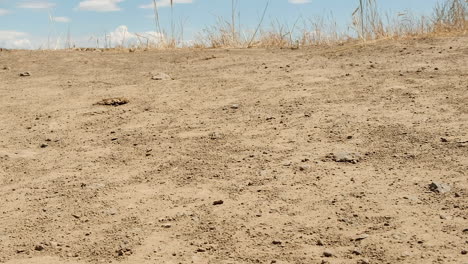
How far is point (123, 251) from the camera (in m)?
2.209
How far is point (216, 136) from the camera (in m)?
3.348
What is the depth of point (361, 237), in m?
2.170
